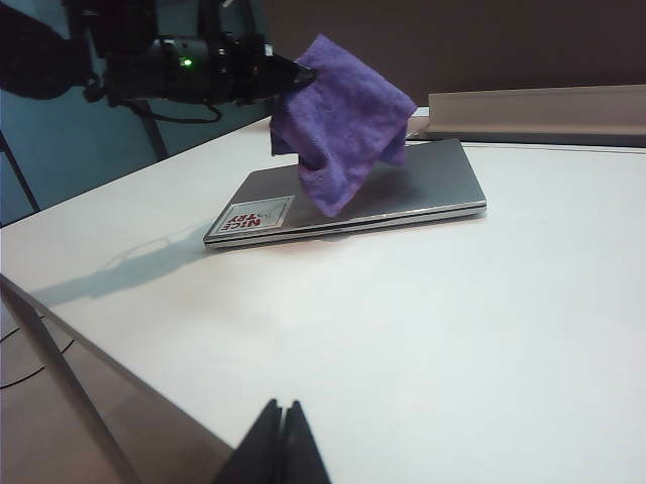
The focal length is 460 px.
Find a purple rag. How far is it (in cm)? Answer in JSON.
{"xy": [344, 123], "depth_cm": 49.9}
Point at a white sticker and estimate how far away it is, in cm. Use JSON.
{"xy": [260, 214], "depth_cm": 57.1}
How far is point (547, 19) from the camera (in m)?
0.662
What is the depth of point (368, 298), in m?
0.399
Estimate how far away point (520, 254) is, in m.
0.413
